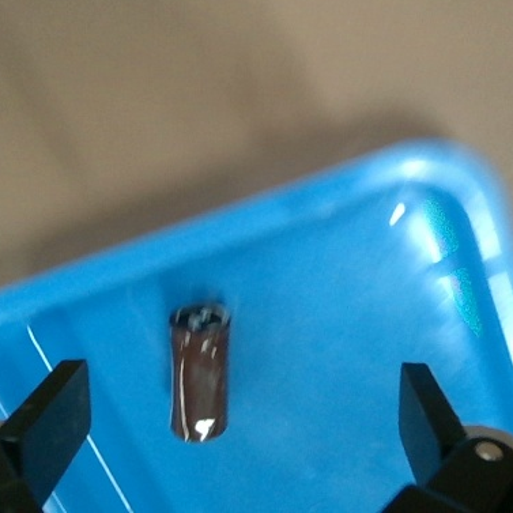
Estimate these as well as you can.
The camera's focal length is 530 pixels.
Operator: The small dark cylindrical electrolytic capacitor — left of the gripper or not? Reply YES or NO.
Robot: YES
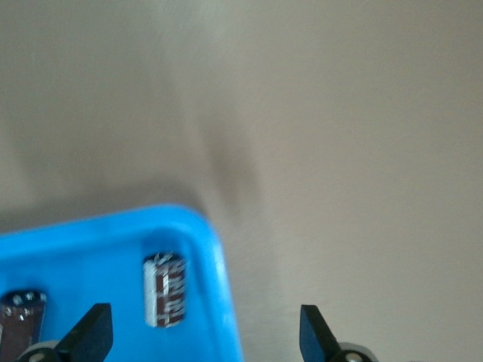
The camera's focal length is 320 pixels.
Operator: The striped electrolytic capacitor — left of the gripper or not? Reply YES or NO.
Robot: YES
